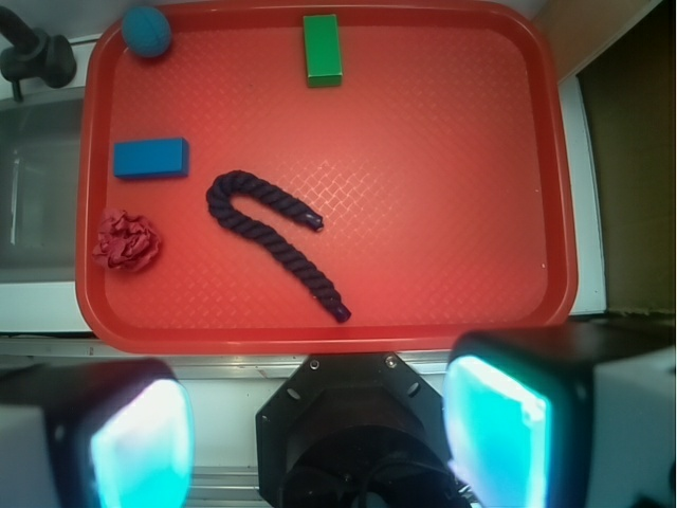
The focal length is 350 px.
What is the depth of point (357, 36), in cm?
29.5
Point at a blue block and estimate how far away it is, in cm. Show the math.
Location: (151, 158)
Opposite edges: (114, 160), (189, 157)
Span in the image = √((189 - 114)² + (160 - 157)²) = 75 px
Physical span ≈ 6.2 cm
Distance = focal length · physical span / span in the image = 350 · 6.2 / 75 = 28.9 cm
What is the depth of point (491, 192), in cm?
28.6
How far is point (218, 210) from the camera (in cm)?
27.3
